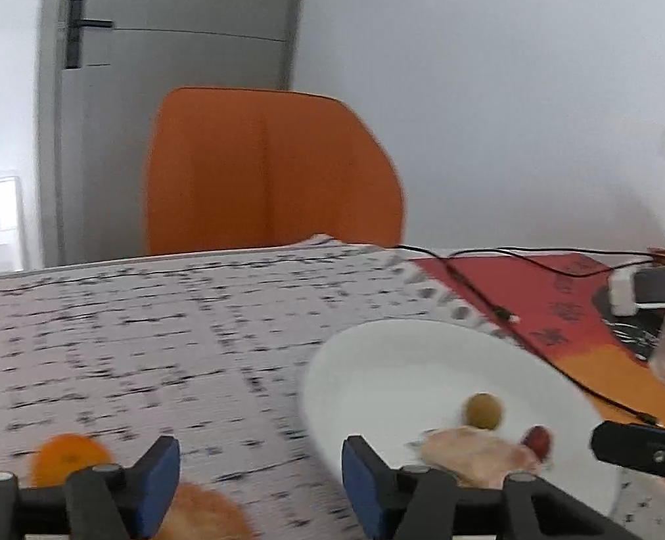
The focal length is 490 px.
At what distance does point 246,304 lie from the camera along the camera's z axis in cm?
40.0

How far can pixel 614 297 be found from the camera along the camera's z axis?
57.7 cm

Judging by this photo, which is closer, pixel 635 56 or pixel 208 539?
pixel 208 539

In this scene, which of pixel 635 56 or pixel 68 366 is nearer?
pixel 68 366

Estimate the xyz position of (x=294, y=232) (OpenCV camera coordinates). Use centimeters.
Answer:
(-6.6, -6.5, 84.4)

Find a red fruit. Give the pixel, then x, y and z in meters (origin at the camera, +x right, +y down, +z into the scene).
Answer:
[538, 437], at (0.131, 0.099, 0.273)

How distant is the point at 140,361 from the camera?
1.010 ft

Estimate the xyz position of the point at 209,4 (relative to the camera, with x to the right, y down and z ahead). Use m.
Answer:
(-0.375, -0.910, 1.442)

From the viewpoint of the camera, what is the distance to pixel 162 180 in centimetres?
63.1

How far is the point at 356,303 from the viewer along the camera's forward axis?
0.444 m

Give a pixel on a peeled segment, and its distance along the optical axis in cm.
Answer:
[213, 526], 19.1 cm

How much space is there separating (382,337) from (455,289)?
0.728 feet

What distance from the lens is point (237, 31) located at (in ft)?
5.045

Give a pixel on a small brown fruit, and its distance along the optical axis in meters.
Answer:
(483, 410), 0.296 meters

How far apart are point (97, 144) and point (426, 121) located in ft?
3.348

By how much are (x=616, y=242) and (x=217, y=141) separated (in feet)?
2.350

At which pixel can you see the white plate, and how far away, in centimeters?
(372, 366), 32.2 centimeters

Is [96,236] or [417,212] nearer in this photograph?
[417,212]

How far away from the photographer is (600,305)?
23.84 inches

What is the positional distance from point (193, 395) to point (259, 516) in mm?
97

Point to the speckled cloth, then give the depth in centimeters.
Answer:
(4, 366), 27.1 centimeters

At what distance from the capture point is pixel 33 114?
4.215ft
